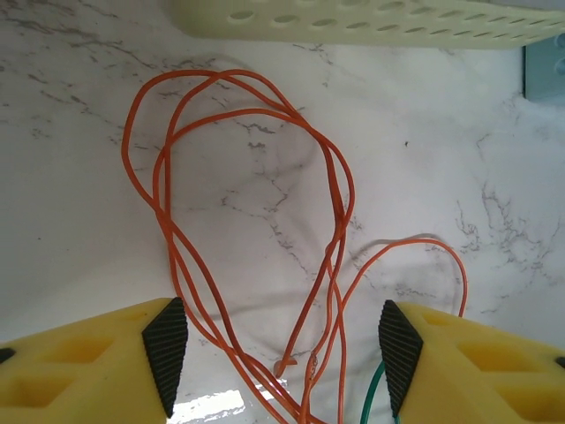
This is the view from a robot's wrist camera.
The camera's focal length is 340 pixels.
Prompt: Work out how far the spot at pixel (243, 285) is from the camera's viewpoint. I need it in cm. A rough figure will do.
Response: About 13 cm

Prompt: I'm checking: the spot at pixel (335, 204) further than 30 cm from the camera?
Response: No

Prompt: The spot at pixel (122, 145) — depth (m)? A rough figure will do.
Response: About 0.11 m

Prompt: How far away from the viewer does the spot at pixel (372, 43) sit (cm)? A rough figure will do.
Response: About 15 cm

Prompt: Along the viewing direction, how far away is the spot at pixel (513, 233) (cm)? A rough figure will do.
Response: About 21 cm

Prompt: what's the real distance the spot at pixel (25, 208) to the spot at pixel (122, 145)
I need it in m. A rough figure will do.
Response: About 0.03 m

